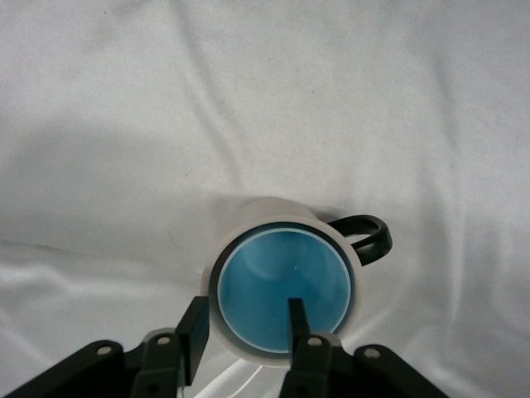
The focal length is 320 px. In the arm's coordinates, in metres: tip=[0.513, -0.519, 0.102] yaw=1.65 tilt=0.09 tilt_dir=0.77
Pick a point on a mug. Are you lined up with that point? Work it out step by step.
Mug: pixel (278, 254)
Spot straight below the gripper: (248, 268)
Gap right in the image: about 0.025 m
Gap up in the image: about 0.006 m
Image right, in the arm's axes = (cos(yaw), sin(yaw)) = (cos(1.65), sin(1.65)) = (-0.079, 0.997)
Image up, in the arm's axes = (-sin(yaw), cos(yaw)) = (-0.997, -0.079)
Move = gap right * image right + gap up * image up = 0.025 * (-0.079, 0.997) + 0.006 * (-0.997, -0.079) = (-0.008, 0.024) m
New position = tip + move = (0.513, -0.519) + (-0.008, 0.024) = (0.505, -0.495) m
Length of the move = sqrt((-0.008)^2 + 0.024^2) = 0.025 m
Lined up (within 0.02 m)? 0.025 >= 0.02, so no
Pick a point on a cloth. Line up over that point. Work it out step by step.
Cloth: pixel (153, 115)
Spot straight below the gripper: (248, 268)
Gap right in the image: about -0.068 m
Gap up in the image: about 0.116 m
Image right, in the arm's axes = (cos(yaw), sin(yaw)) = (cos(1.65), sin(1.65)) = (-0.079, 0.997)
Image up, in the arm's axes = (-sin(yaw), cos(yaw)) = (-0.997, -0.079)
Move = gap right * image right + gap up * image up = -0.068 * (-0.079, 0.997) + 0.116 * (-0.997, -0.079) = (-0.110, -0.077) m
New position = tip + move = (0.513, -0.519) + (-0.110, -0.077) = (0.403, -0.596) m
Length of the move = sqrt((-0.110)^2 + (-0.077)^2) = 0.134 m
Lined up before the move (within 0.02 m)? 0.134 >= 0.02, so no
